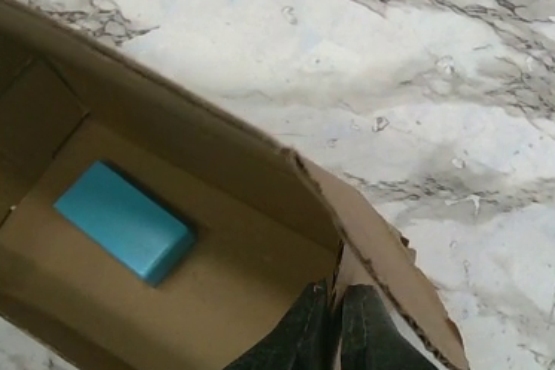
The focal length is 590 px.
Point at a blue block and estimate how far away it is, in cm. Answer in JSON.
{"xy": [122, 222], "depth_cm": 24.9}
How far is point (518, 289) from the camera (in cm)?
25.1
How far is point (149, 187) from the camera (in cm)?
26.5
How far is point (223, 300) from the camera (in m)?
0.252
